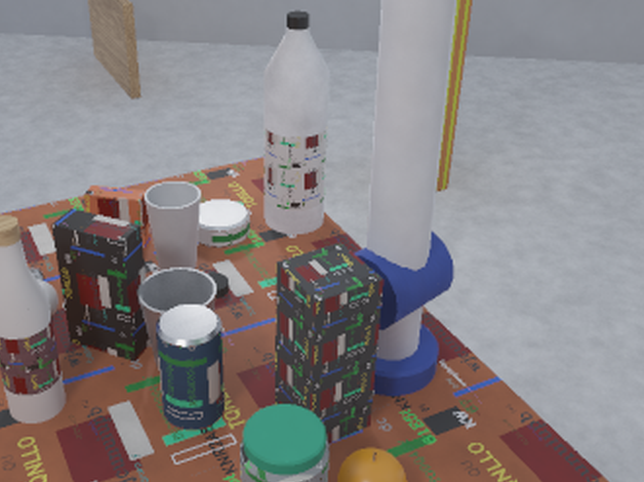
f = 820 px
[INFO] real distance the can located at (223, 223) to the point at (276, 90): 8 inches
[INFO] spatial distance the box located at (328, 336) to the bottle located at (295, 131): 16 inches
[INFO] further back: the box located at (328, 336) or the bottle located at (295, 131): the bottle
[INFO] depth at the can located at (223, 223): 45 inches
